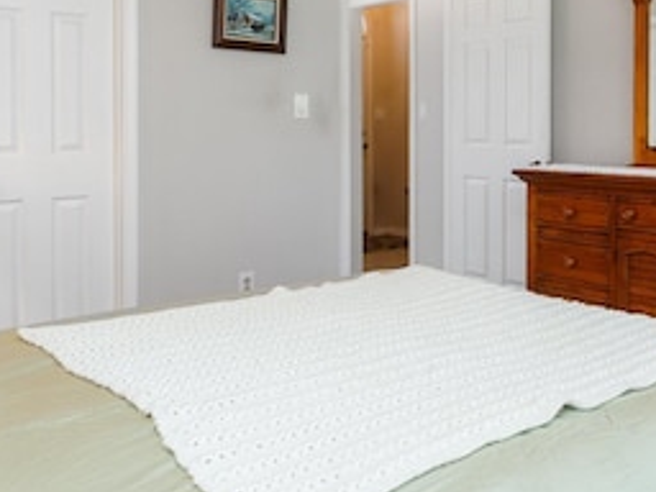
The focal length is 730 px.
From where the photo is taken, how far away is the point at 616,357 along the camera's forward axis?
1.39 metres

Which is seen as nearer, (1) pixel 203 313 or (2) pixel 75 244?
(1) pixel 203 313

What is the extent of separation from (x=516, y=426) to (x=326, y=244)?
2896mm

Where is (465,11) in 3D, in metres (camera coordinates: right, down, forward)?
(0.79, -1.35, 4.03)

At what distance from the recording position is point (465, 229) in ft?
13.8

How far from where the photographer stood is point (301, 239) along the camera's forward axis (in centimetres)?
391

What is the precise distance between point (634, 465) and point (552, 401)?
0.59ft

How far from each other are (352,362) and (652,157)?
7.87 feet

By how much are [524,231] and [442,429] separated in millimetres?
2862

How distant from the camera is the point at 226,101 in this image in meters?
3.62

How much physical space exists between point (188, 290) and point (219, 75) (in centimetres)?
101

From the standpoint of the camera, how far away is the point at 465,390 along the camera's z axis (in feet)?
4.15

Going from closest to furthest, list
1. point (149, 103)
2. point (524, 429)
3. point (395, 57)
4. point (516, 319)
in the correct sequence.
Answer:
point (524, 429), point (516, 319), point (149, 103), point (395, 57)

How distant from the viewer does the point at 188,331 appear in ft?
5.66

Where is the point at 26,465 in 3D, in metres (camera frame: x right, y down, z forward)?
(-0.39, 0.28, 1.16)

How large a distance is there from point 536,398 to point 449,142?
10.5 ft

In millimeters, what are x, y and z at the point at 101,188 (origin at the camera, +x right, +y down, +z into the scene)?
(-946, -275, 3455)

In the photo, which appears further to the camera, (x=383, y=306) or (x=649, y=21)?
(x=649, y=21)

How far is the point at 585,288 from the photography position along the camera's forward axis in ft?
10.1

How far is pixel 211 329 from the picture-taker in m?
1.73

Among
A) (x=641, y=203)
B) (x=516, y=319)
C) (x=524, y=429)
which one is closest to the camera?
(x=524, y=429)

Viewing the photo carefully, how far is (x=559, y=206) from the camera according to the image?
10.3 ft

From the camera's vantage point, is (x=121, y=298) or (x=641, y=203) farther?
(x=121, y=298)
